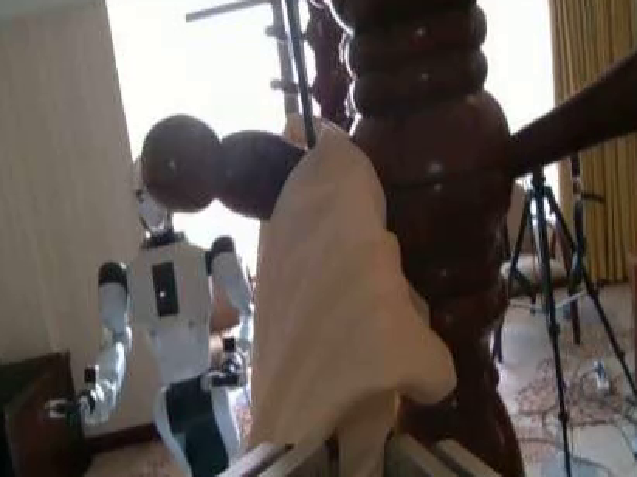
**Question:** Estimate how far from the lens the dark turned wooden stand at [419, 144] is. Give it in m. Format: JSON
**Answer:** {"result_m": 0.26}

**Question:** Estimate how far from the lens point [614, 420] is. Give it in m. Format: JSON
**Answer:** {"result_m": 2.74}

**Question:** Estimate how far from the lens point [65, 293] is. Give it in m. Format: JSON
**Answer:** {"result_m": 3.42}

